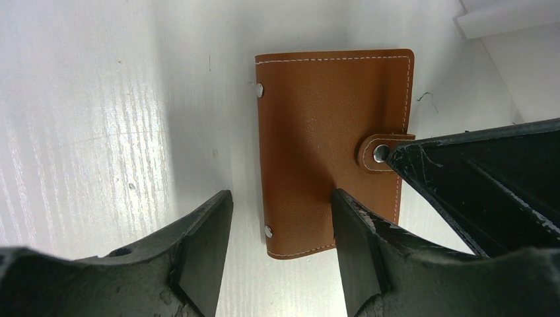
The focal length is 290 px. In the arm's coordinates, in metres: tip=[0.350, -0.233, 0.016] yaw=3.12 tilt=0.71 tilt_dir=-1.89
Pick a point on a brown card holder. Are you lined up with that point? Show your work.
Brown card holder: at (335, 98)
Going straight down, the gripper lands at: (280, 195)
Offset right in the picture ~ 0.026 m
Offset up in the picture ~ 0.049 m
Picture right, in the arm's axes = (cos(yaw), sin(yaw)) = (cos(3.12), sin(3.12)) = (-1.000, 0.022)
Picture up, in the arm's axes = (-sin(yaw), cos(yaw)) = (-0.022, -1.000)
Move = offset right * picture right + offset up * picture up = 0.026 * (-1.000, 0.022) + 0.049 * (-0.022, -1.000) = (-0.027, -0.048) m
New position = tip + move = (0.350, -0.233) + (-0.027, -0.048) = (0.323, -0.281) m
Length of the move = sqrt((-0.027)**2 + (-0.048)**2) = 0.055 m
Lined up (within 0.02 m)? 0.055 >= 0.02, so no
